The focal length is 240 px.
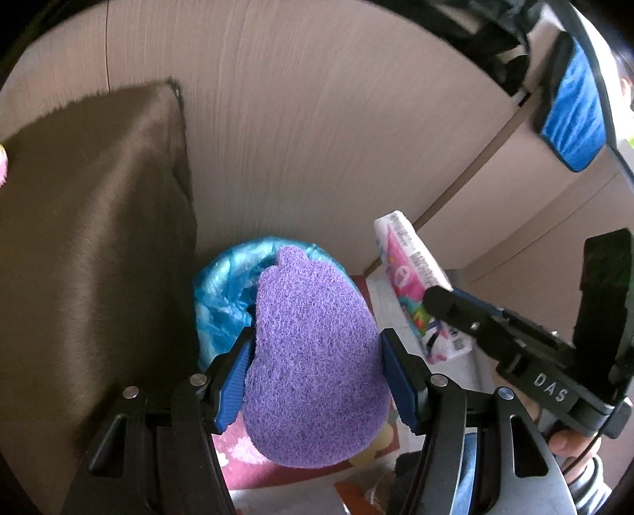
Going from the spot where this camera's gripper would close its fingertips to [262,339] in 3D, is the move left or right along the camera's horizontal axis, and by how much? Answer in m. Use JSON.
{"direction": "left", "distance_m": 0.024}

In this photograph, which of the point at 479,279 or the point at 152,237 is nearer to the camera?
the point at 152,237

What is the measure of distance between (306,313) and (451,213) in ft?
1.25

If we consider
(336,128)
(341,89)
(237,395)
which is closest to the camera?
(237,395)

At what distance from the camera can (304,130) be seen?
8.48 inches

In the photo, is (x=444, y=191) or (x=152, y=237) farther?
(x=444, y=191)

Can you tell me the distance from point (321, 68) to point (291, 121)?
63 millimetres

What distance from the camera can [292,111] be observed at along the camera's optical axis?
0.19m

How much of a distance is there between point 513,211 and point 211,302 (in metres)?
0.61

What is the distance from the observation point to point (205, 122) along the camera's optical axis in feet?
0.59

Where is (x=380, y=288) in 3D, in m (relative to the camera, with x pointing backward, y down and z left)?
(-0.723, 0.066, -0.190)

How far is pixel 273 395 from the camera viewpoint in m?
0.09

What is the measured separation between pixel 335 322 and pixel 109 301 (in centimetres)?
10.8

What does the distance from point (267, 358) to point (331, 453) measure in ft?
0.17

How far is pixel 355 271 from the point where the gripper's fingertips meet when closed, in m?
0.46

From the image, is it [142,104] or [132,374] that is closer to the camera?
[132,374]

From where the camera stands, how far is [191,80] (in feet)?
0.45

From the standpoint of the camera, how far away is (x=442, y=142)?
0.24m

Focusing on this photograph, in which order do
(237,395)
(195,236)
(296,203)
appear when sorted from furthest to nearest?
(296,203) > (195,236) > (237,395)

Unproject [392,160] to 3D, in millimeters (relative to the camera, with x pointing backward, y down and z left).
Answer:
(-268, -130, -91)

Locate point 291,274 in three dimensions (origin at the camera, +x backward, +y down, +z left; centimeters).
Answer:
(-12.0, 0.4, 1.3)

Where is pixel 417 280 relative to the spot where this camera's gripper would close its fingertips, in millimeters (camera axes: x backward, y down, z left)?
(-14, -26, -63)

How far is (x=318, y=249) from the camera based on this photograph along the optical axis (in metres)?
0.36

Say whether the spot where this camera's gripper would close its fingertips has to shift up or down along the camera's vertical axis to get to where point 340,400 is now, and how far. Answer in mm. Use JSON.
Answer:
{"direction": "down", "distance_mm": 23}

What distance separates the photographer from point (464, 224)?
0.43 meters

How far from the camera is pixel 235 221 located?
322mm

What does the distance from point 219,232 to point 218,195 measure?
0.252 ft
